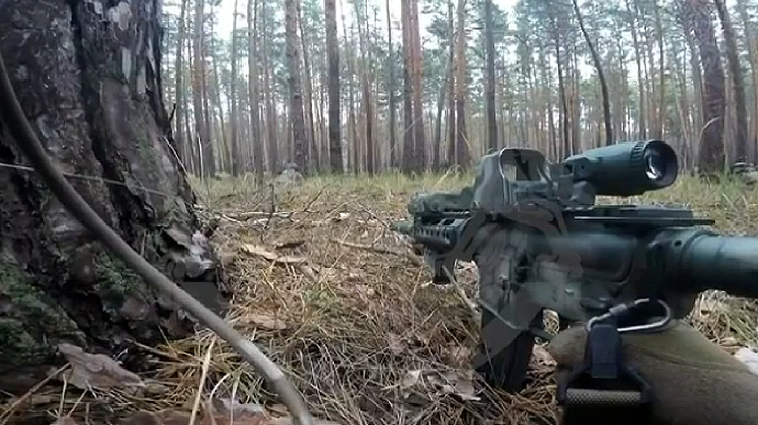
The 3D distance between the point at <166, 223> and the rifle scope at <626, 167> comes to 40 cm.
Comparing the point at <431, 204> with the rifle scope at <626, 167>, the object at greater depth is the point at <431, 204>.
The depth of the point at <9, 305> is 68 cm.
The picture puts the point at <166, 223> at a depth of 82 cm.
